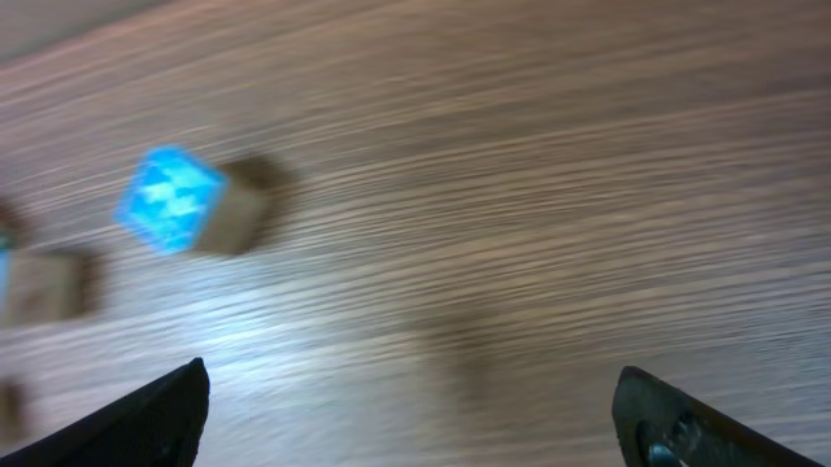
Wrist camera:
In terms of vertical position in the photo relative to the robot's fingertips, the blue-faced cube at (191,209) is further up.
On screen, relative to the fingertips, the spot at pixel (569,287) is higher.
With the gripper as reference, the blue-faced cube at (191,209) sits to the left.
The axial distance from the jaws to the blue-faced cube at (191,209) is 2 inches.
